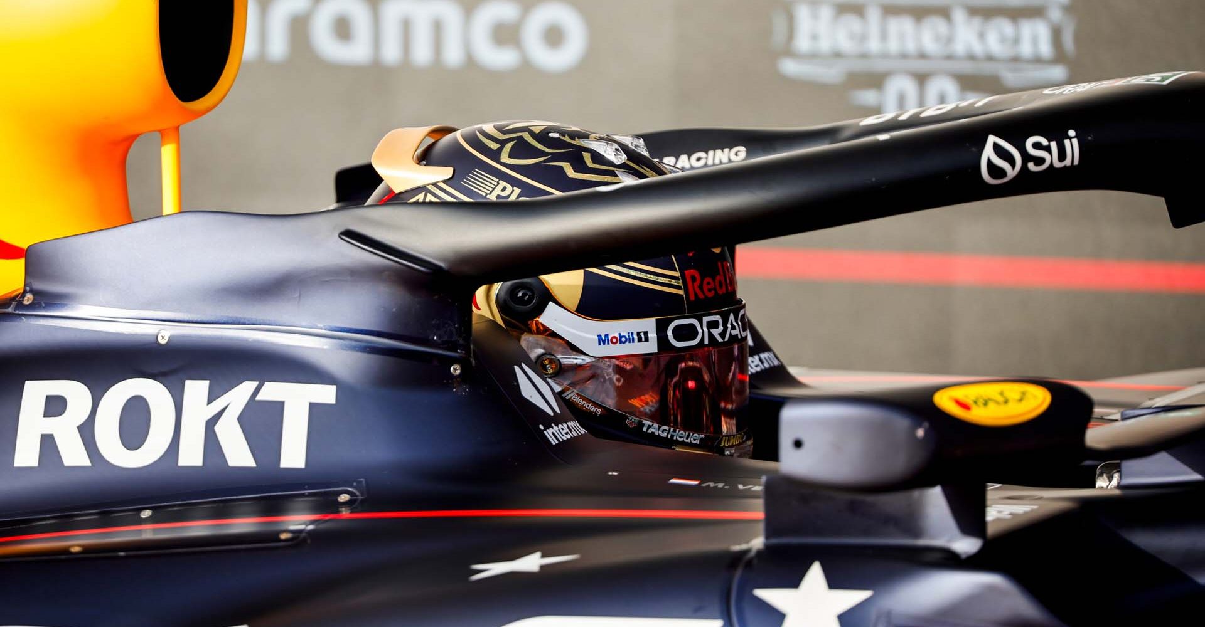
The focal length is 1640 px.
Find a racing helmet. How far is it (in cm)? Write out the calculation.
Position in the image: (604, 312)
Endpoints: (445, 128), (749, 449)
Size in the image = sqrt((749 - 445)^2 + (449 - 128)^2) = 442 px
Physical size: about 35.8 cm
Depth = focal length * physical size / size in the image = 1640 * 35.8 / 442 = 132.8 cm
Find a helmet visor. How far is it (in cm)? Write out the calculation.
Position in the image: (651, 373)
Endpoints: (521, 342), (747, 395)
Size in the image = sqrt((747 - 521)^2 + (395 - 342)^2) = 232 px
Physical size: about 18.6 cm
Depth = focal length * physical size / size in the image = 1640 * 18.6 / 232 = 131.5 cm
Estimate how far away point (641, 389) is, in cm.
130.5
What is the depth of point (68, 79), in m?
1.302
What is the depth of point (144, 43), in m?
1.293
